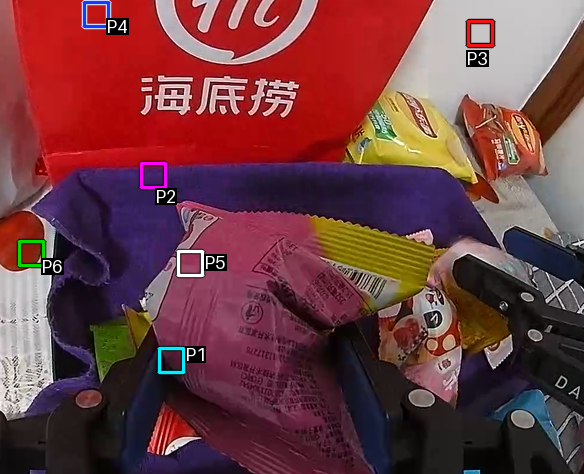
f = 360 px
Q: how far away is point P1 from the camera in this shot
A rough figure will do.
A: Its depth is about 95 mm.
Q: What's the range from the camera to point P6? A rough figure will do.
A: Roughly 194 mm.
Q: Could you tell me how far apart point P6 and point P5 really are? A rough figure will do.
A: It comes to 170 mm.
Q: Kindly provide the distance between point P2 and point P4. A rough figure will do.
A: Approximately 113 mm.
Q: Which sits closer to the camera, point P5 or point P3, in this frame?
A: Should be point P5.
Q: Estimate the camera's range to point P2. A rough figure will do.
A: Maybe 219 mm.
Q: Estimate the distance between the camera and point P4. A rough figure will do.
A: 128 mm from the camera.
